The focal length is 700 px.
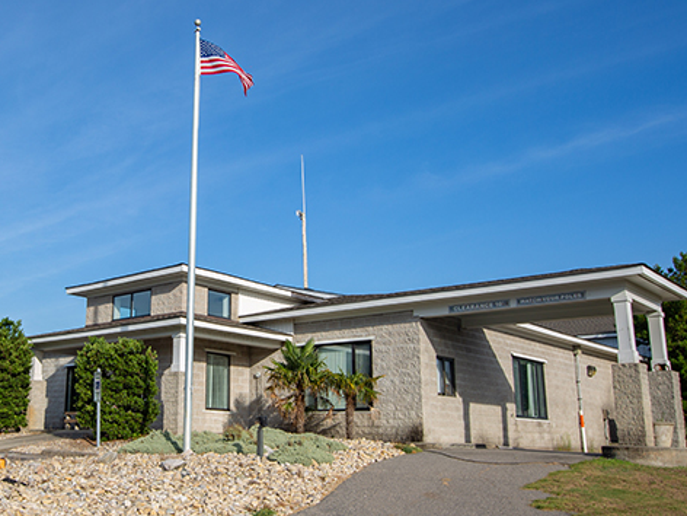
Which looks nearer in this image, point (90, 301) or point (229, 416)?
point (229, 416)

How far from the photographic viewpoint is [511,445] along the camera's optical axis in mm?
22074

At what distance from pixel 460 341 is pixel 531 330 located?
13.8 feet

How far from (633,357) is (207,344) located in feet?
36.1

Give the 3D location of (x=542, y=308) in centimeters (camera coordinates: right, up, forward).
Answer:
(520, -134, 1893)

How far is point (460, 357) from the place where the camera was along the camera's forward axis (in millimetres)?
20251

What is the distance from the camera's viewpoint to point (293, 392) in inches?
737

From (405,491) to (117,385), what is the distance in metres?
9.25

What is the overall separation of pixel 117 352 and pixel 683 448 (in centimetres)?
1308

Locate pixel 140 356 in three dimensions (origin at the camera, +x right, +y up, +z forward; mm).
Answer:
(-5262, -2556, 17584)

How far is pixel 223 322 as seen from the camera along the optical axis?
749 inches

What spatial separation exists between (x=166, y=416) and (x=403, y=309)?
6.90 metres

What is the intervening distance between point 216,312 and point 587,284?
1111 centimetres

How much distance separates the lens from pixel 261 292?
76.6 feet

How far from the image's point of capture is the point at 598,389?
28460 millimetres

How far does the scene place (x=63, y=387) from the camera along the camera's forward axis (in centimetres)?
2257

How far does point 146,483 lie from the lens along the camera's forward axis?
10196 mm

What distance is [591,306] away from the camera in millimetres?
18920

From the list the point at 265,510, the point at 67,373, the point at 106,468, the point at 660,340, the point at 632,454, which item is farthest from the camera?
the point at 67,373

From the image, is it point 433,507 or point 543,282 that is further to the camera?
point 543,282

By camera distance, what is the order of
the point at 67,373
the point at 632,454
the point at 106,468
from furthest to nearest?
the point at 67,373, the point at 632,454, the point at 106,468

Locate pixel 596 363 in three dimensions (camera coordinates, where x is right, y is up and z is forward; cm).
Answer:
(1005, -425, 2891)

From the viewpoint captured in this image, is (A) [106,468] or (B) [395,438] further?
(B) [395,438]
